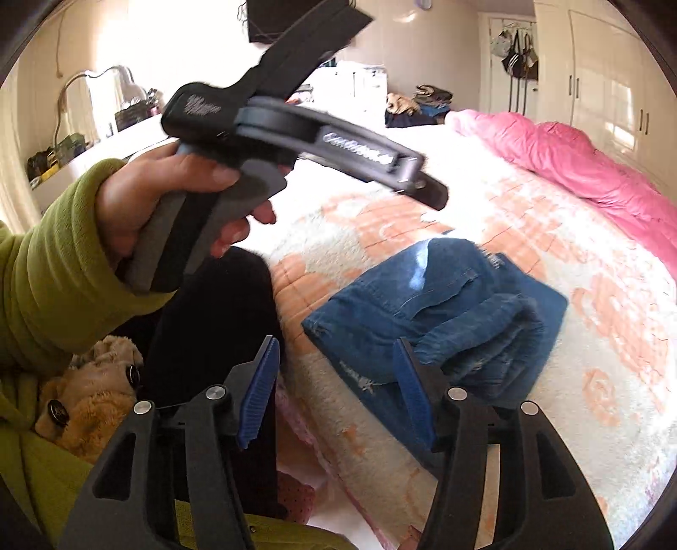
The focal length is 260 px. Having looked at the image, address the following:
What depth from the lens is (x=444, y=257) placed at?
0.247 meters

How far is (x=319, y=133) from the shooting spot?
101mm

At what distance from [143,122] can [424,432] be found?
1.580 m

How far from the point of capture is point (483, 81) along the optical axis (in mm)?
2290

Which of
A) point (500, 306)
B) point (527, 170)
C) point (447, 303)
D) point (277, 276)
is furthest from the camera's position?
point (527, 170)

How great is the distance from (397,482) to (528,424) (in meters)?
0.165

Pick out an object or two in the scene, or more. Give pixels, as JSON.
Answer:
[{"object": "plush toy", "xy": [93, 394]}, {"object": "green sleeve", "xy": [55, 271]}]

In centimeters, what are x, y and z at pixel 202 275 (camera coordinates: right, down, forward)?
(-17.6, -0.2, 30.6)

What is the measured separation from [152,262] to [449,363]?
0.669ft

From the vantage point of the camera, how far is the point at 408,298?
217 mm

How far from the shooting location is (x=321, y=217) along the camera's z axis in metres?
0.403

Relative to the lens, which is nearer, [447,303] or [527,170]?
[447,303]

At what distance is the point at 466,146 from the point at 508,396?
2.729ft

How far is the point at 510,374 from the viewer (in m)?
0.175

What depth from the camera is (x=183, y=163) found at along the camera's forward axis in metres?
0.096

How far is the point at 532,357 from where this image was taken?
0.185 m

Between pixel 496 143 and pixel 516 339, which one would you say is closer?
pixel 516 339

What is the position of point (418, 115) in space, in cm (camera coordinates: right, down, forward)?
(64.4, -128.6, 169.5)
